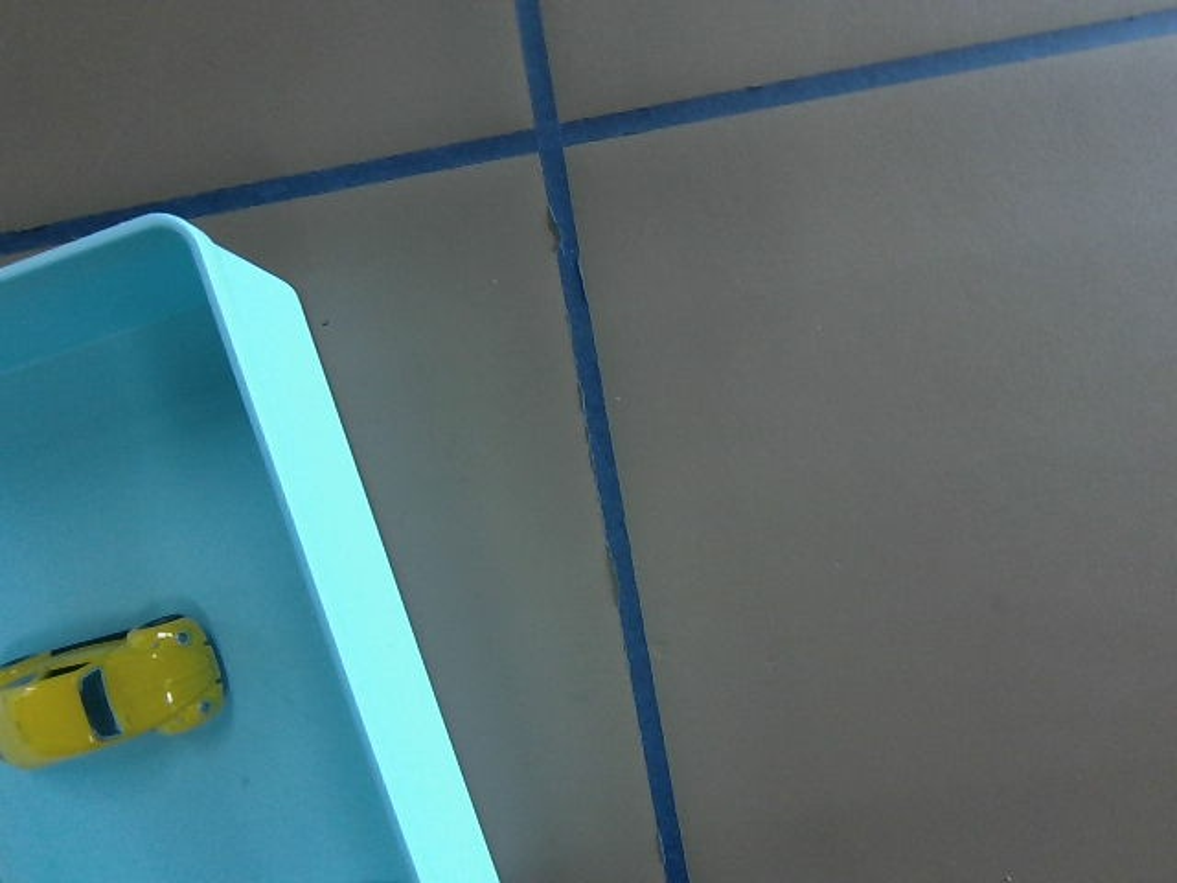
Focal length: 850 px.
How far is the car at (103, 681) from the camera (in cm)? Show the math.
Real size ≈ 4.3 cm
Opposite edges: (94, 643), (118, 740)
Apparent size = √((118 - 94)² + (740 - 643)²) = 100 px
Depth = focal length × real size / apparent size = 850 × 4.3 / 100 = 36.5 cm
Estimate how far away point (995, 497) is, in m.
0.367
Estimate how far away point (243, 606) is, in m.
0.377
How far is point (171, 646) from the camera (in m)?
0.360
